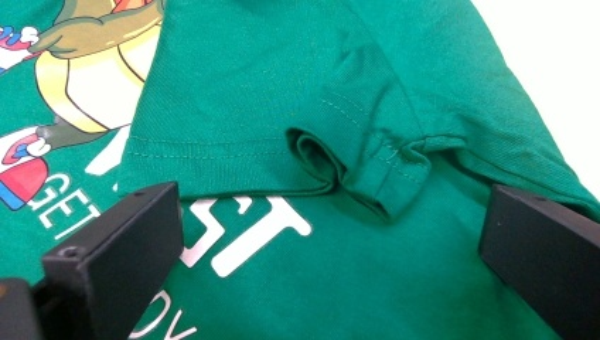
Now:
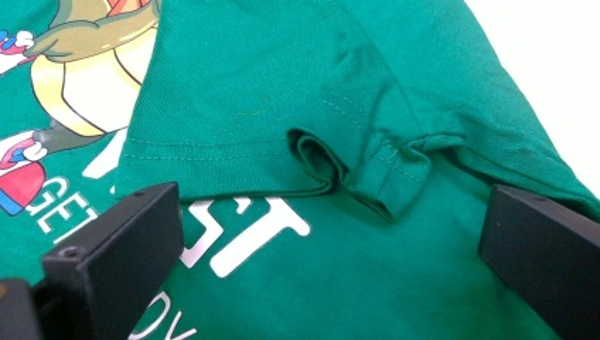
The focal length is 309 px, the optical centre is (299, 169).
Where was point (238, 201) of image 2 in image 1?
moved
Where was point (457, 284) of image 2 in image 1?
moved
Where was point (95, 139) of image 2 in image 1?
moved
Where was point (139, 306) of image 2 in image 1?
on the gripper
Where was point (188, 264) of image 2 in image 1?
moved
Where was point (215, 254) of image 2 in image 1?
moved
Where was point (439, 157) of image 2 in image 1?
moved
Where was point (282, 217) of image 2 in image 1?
moved
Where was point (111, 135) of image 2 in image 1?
moved
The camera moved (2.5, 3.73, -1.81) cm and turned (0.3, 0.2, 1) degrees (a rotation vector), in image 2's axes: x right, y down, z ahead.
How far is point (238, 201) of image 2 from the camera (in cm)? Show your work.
Match in image 1: it moved, so can't triangulate
Depth by eye ≈ 9.1 cm
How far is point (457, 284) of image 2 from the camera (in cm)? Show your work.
Match in image 1: it moved, so can't triangulate
Depth by eye ≈ 7.9 cm
